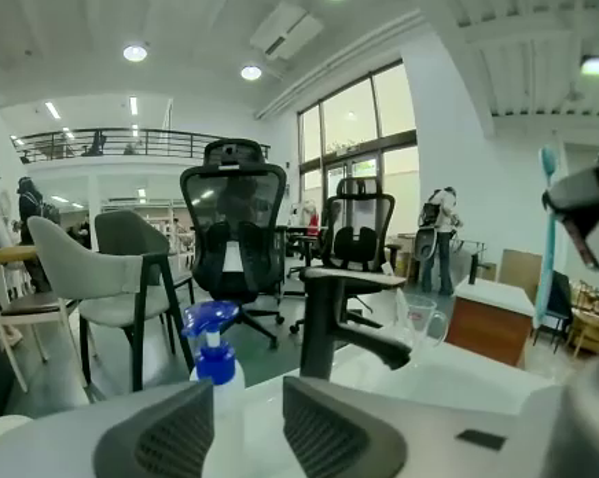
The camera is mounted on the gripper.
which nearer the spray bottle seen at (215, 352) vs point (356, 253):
spray bottle seen at (215, 352)
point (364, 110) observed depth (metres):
4.747
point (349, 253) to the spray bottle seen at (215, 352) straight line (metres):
1.579
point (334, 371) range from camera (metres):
0.298
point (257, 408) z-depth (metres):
0.203
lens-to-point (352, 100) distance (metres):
4.987
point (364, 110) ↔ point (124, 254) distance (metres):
5.608
